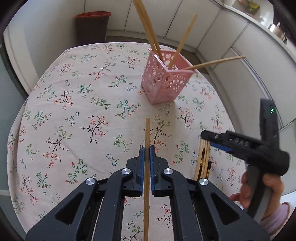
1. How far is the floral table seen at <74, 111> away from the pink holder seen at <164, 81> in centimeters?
Around 18.7 cm
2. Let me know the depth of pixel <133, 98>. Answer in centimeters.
Around 25.0 cm
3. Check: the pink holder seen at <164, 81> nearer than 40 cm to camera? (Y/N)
Y
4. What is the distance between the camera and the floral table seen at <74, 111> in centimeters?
Around 19.7 cm
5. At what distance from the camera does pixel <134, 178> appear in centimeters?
Around 7.4 cm
